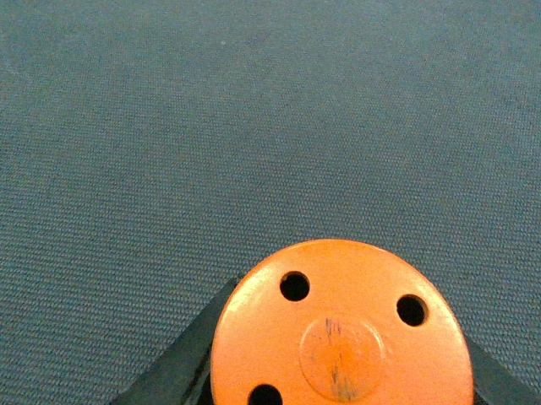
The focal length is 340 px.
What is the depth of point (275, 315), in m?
0.07
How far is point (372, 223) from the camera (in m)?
0.16
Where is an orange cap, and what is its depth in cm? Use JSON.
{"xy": [338, 333], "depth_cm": 6.6}
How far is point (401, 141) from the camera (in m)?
0.19
